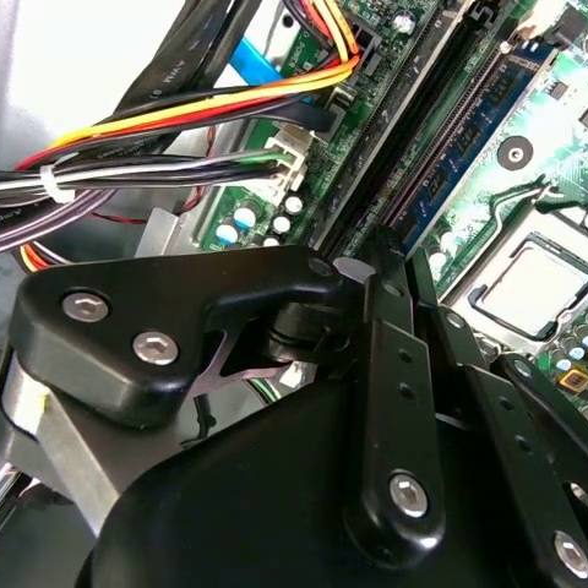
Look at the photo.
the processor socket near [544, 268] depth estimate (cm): 18.1
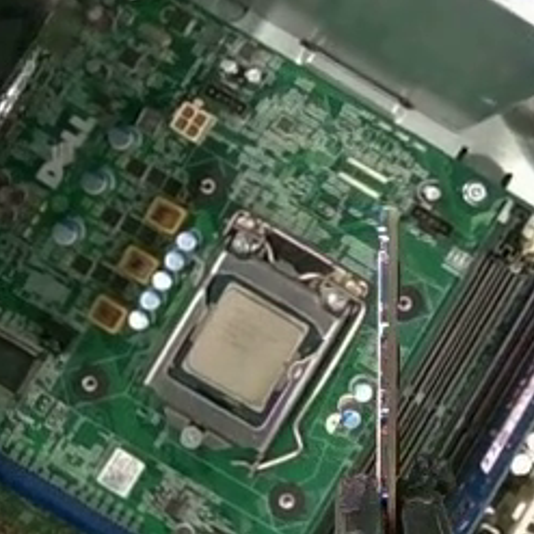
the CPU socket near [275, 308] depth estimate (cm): 27.8
